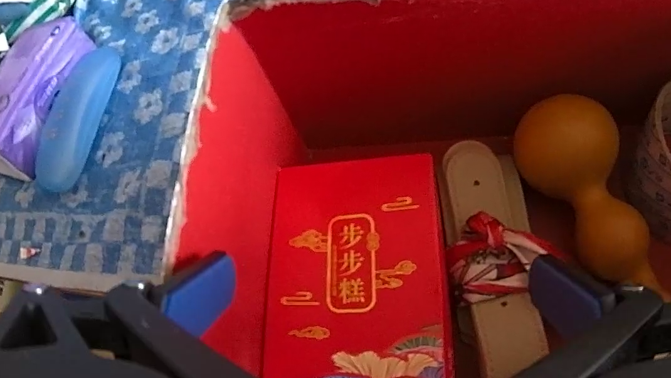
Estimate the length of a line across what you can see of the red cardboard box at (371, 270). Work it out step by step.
Actual size ≈ 8.1 cm
Edge pixels: (268, 275), (444, 268)
Size in the image = √((444 - 268)² + (275 - 268)²) = 176 px
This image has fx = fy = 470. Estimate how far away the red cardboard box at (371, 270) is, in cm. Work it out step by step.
Distance from the camera = focal length × actual size / size in the image = 470 × 8.1 / 176 = 21.6 cm
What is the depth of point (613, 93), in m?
0.238
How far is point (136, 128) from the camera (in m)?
0.354
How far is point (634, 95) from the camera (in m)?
0.238
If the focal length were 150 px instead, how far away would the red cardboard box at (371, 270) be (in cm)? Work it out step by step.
Distance from the camera = focal length × actual size / size in the image = 150 × 8.1 / 176 = 6.9 cm
